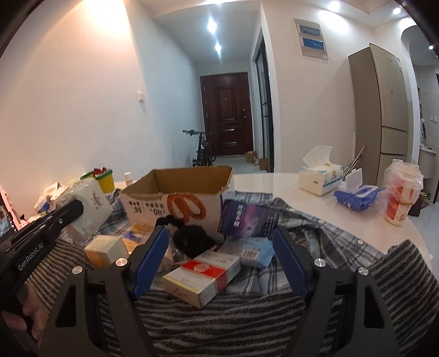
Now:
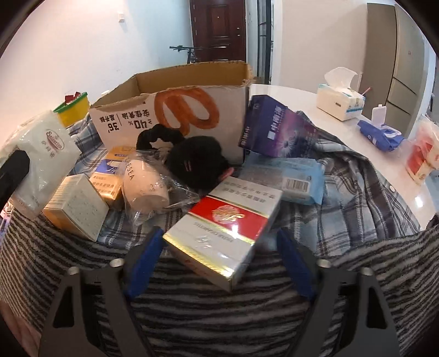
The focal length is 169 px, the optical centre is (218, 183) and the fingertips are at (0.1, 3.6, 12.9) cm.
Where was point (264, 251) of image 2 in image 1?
[228, 292]
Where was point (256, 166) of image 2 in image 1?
[229, 243]
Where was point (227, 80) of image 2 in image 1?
[212, 186]
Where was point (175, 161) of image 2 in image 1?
[177, 238]
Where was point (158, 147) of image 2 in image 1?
[168, 229]
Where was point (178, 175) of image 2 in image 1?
[179, 246]
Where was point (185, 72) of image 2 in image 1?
[188, 176]
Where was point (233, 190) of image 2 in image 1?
[208, 257]
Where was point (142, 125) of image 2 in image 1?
[158, 213]
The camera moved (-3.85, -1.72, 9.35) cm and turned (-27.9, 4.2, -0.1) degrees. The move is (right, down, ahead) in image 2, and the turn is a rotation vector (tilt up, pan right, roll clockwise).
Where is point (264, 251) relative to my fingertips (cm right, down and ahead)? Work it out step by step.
Same point in image 1: (228, 292)
Lens distortion: too large to triangulate
Depth ≈ 12.1 cm
Right of the camera ≈ 3.6 cm
Down from the camera ≈ 5.3 cm
Offset = (right, down, depth) - fingertips = (3.6, 5.3, 12.1) - (0.1, 3.6, 12.9) = (3.5, 1.7, -0.8) cm
If I closed now, would that point be between the fingertips? maybe
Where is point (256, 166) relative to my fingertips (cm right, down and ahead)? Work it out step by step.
Same point in image 1: (229, 243)
Lens distortion: small
With the camera's turn undone = (229, 243) rotated by (27.9, -4.2, 0.1) degrees = (216, 158)
Disparity in x = 216 - 256 = -40 px
Pixels from centre = 216 - 218 = -2 px
Depth = (focal length * move right - pixels from centre * move ahead) / disparity = (169 * (-3.85) - (-2) * 9.35) / (-40) = (-650.65 - (-18.7)) / (-40) = -631.95 / (-40) = 15.8 cm
Right of the camera = (x - centre x) * depth / focal length = (256 - 218) * 15.8 / 169 = 3.6 cm
Down from the camera = (y - centre y) * depth / focal length = (166 - 183) * 15.8 / 169 = -1.6 cm
Offset = (right, down, depth) - fingertips = (3.6, -1.6, 15.8) - (0.1, 3.6, 12.9) = (3.5, -5.2, 2.9) cm
If I closed now, would that point be between the fingertips? no
